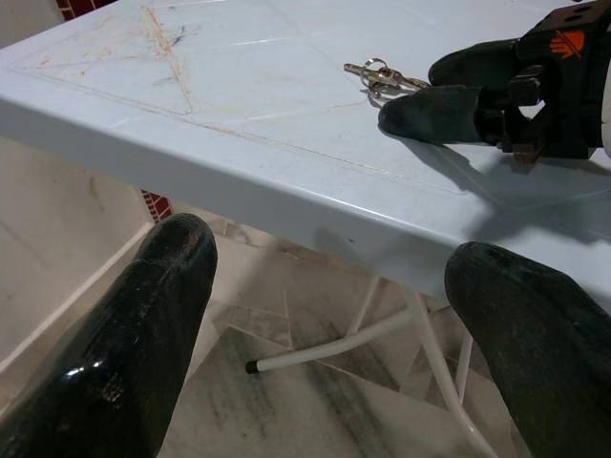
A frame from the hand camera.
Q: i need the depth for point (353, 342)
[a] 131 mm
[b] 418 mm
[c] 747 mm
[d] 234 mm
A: c
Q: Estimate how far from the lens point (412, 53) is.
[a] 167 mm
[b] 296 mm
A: b
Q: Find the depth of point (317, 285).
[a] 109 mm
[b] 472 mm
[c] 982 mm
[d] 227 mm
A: c
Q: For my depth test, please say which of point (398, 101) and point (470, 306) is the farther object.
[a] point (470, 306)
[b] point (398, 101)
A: b
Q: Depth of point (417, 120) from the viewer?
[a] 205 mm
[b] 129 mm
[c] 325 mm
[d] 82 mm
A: a
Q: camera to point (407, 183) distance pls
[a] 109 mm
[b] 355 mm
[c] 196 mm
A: c
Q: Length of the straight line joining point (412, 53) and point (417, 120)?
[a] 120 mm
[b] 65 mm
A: a
